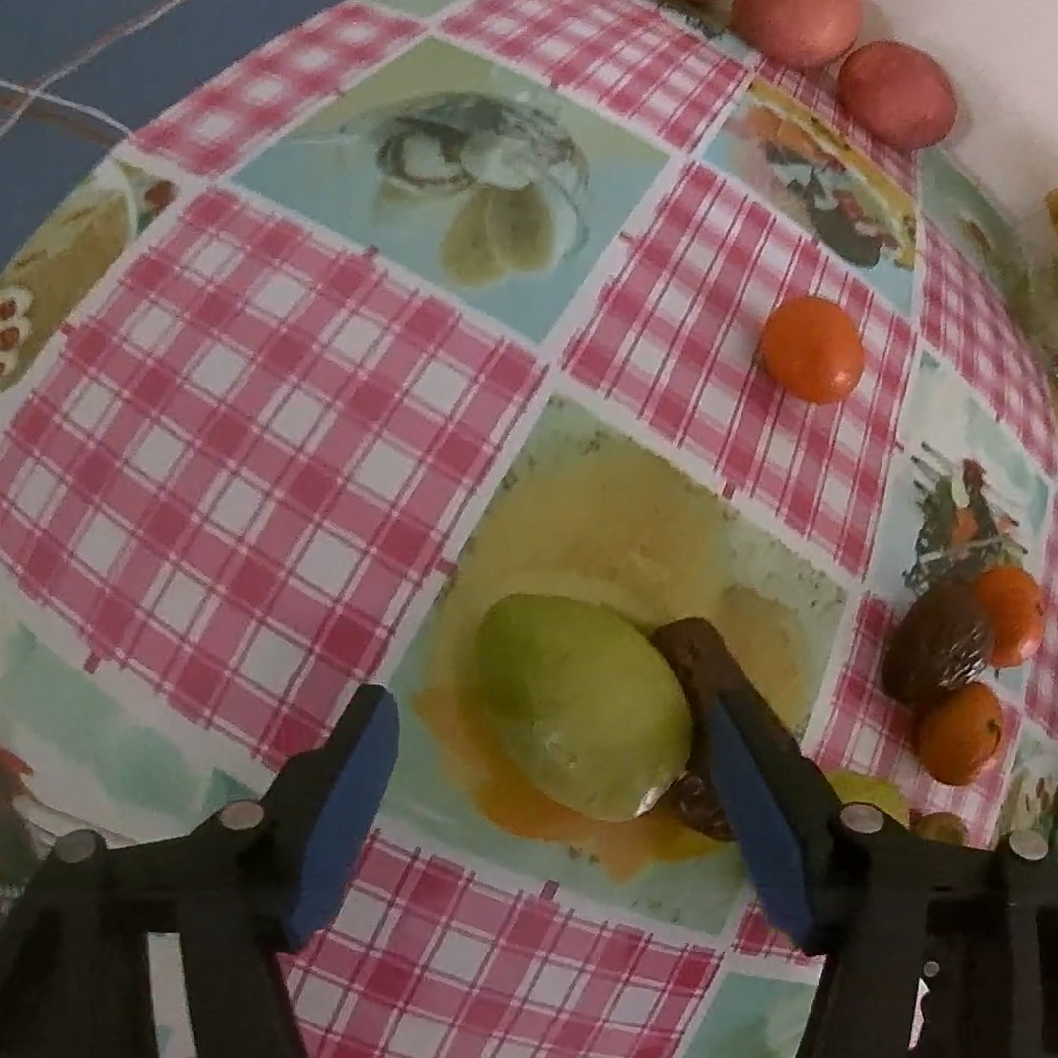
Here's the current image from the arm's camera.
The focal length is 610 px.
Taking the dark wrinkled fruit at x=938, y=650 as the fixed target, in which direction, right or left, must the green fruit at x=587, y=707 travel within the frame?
right

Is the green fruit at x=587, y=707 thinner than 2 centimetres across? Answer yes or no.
no

